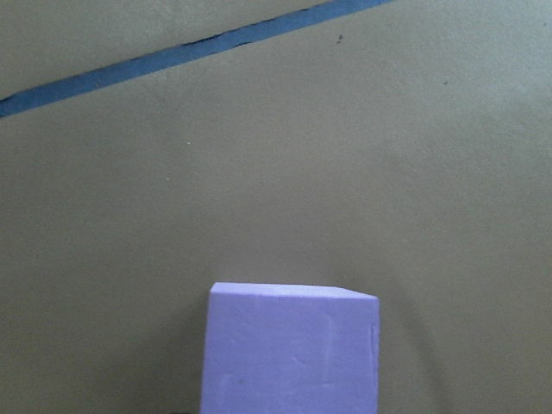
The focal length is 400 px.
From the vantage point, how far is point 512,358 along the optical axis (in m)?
0.21

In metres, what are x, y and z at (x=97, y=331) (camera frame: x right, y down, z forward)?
(-0.083, 0.059, 0.185)

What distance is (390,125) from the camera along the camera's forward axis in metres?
0.22

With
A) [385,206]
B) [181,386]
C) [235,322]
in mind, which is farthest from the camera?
[385,206]

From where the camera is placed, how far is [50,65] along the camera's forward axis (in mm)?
199

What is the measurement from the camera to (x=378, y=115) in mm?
217

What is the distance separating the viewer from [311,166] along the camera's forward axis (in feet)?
0.68

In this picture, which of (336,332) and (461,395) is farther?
(461,395)

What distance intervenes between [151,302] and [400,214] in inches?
5.26

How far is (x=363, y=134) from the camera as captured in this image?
21.5 cm

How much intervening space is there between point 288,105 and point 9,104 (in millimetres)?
138

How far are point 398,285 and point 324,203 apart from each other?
0.06 m

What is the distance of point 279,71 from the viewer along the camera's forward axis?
0.700ft

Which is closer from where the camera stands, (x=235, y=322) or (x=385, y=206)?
(x=235, y=322)

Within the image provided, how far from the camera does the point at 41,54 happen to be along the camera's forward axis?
0.653 feet

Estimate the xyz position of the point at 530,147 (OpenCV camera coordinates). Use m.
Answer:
(0.144, -0.033, 0.226)

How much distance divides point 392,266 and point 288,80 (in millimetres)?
113

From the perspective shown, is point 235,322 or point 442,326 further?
point 442,326

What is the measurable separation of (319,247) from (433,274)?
6.2 centimetres

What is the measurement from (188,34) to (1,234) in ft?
0.44

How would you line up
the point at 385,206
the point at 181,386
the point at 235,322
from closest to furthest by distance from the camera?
the point at 235,322 → the point at 181,386 → the point at 385,206

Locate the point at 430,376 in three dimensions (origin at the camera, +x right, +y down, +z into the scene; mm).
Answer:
(78, 87, 202)

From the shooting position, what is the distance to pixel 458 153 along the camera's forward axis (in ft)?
0.72
